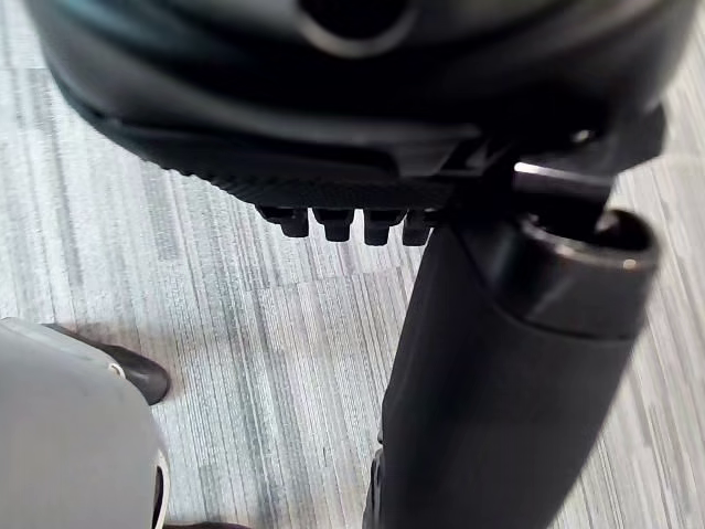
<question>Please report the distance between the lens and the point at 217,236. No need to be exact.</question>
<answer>about 53 cm</answer>
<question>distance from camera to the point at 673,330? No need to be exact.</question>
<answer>about 90 cm</answer>
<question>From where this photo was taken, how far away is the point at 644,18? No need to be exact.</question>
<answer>about 4 cm</answer>
